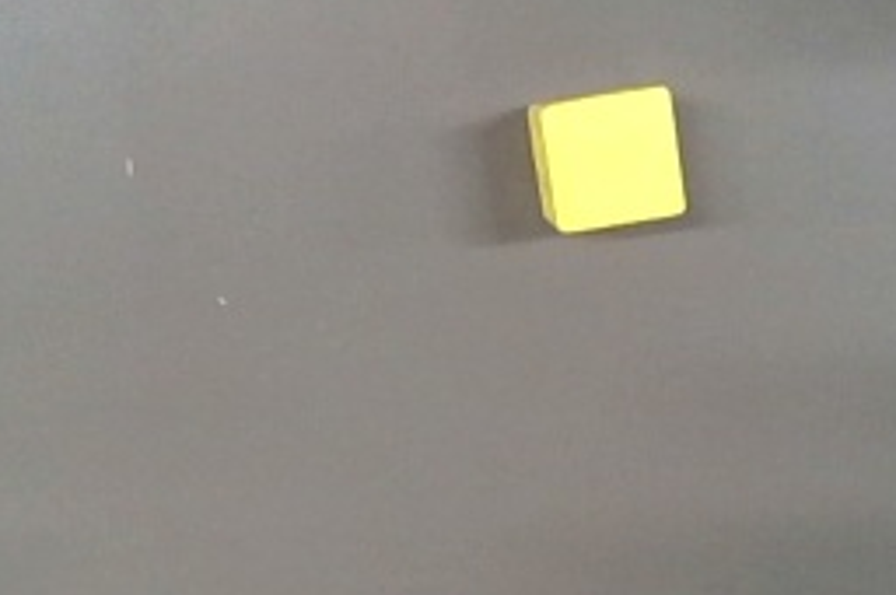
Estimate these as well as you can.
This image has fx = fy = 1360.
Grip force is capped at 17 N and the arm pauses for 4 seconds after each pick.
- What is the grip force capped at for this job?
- 17 N
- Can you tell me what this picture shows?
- A single yellow block with rounded corners sits on a plain grey surface, casting a soft shadow, with a couple of tiny pale marks nearby.
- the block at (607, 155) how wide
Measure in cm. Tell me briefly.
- Around 5.4 centimeters across.
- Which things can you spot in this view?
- There is a yellow block and two tiny pale specks on a grey surface.
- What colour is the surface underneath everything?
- The surface is grey.
